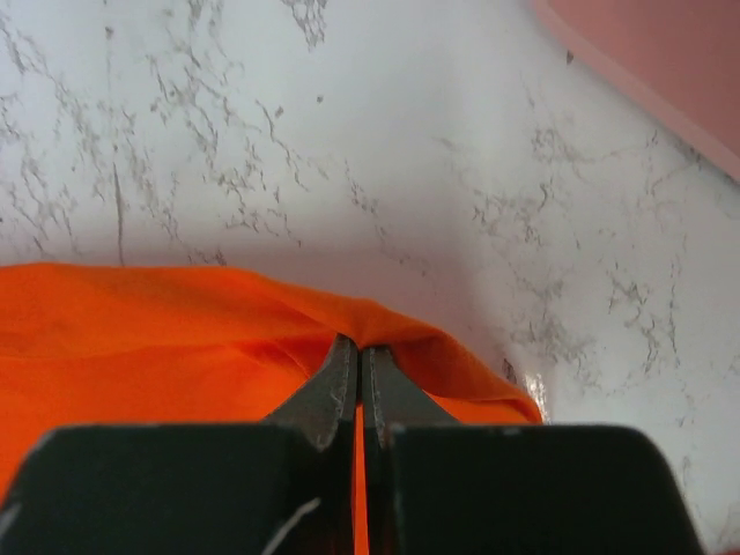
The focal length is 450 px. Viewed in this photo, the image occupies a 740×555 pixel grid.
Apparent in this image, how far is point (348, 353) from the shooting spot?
0.12m

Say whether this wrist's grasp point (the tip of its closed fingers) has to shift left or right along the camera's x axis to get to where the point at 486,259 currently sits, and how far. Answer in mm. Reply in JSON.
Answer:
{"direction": "right", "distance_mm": 66}

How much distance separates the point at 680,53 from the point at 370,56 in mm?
157

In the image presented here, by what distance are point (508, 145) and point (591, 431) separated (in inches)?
9.28

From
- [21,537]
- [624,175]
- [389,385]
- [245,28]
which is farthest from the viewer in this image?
[245,28]

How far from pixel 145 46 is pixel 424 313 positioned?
26.2 cm

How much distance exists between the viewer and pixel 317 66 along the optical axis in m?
0.28

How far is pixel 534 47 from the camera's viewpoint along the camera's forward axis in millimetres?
245

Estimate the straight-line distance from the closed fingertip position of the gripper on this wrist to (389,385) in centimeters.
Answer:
5.2

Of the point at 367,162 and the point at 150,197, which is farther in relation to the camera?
the point at 150,197

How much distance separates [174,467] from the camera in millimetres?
32

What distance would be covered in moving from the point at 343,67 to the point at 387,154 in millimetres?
62

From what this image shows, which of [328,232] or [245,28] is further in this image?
[245,28]

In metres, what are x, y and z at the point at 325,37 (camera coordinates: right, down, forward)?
(-0.026, -0.147, 0.275)

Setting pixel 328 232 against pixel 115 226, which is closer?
pixel 328 232

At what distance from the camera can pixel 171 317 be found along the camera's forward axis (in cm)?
20.2

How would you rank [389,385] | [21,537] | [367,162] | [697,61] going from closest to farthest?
[21,537]
[389,385]
[697,61]
[367,162]

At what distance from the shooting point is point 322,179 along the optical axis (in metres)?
0.27

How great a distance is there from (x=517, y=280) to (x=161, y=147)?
24.1cm

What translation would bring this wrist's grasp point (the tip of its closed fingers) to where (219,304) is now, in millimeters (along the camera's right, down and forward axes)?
(-63, -9, 49)

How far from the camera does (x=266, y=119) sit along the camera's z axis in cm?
28.1

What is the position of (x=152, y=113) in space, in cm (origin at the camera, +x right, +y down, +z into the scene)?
(-14.5, -11.1, 30.1)

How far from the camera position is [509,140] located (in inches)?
9.67

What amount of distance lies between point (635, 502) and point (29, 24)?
0.45 meters

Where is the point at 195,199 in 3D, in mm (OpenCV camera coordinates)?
(-110, -51, 289)

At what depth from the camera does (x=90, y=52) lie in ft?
1.04

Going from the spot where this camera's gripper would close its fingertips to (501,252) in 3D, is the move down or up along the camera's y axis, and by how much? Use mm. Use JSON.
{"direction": "up", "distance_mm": 35}
